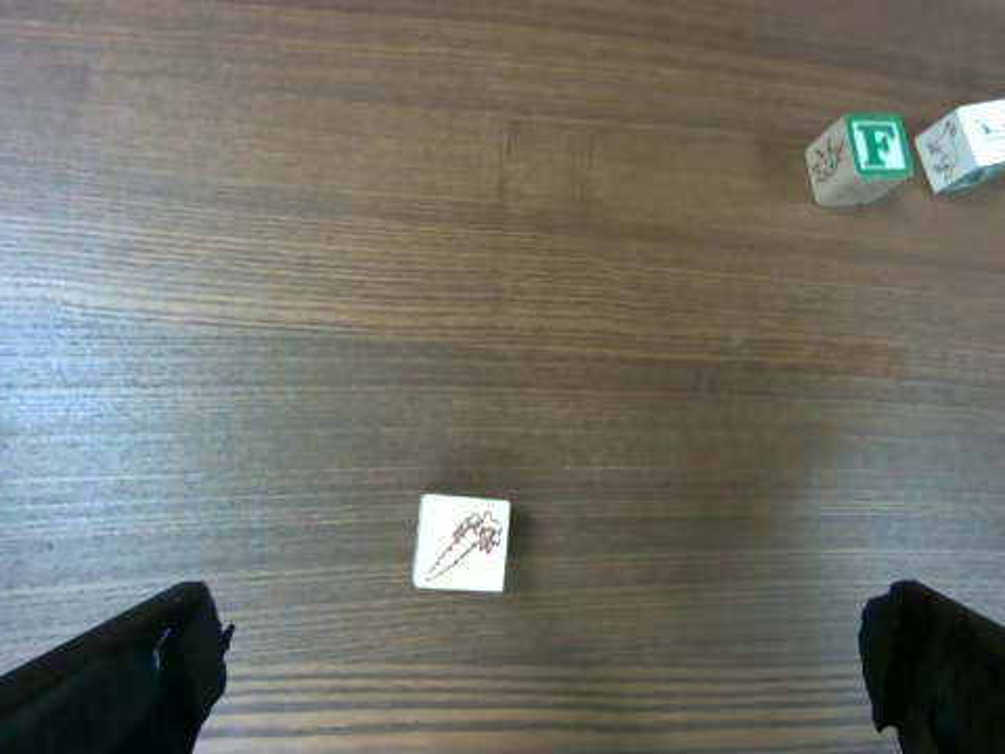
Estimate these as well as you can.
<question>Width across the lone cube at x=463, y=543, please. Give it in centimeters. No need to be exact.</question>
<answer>about 3 centimeters</answer>
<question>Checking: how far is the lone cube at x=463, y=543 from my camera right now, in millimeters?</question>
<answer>about 223 millimeters</answer>
